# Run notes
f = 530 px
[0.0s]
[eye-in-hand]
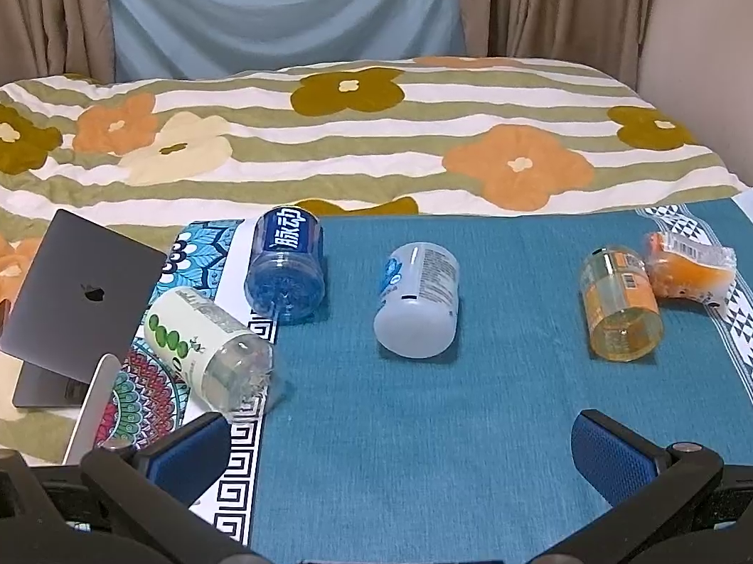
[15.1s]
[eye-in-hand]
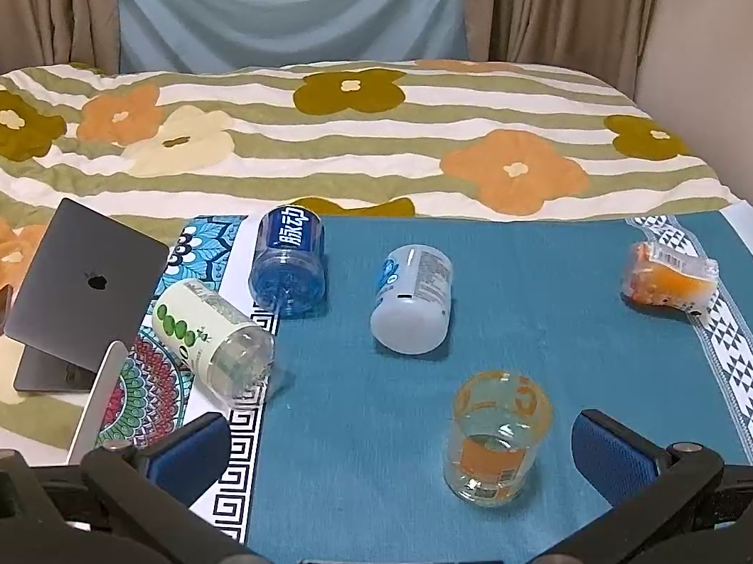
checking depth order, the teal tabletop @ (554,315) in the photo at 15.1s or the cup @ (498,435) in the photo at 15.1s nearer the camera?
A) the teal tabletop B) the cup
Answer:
B) the cup
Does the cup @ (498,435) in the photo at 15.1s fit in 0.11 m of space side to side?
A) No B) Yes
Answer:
B) Yes
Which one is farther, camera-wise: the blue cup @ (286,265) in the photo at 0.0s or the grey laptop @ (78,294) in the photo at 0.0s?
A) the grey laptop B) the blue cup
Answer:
A) the grey laptop
